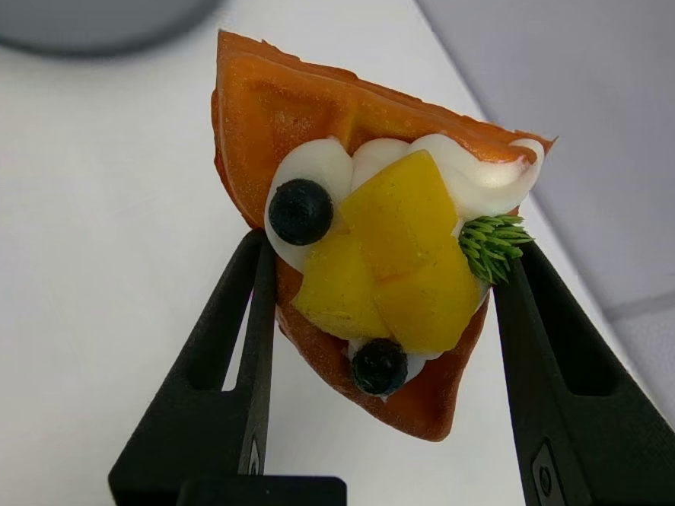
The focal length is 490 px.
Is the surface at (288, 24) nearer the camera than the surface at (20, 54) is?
No.
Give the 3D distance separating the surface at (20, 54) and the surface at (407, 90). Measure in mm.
287
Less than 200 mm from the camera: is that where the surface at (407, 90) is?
No.
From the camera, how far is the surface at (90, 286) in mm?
288
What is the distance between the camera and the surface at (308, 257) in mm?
113
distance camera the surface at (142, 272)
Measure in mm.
300
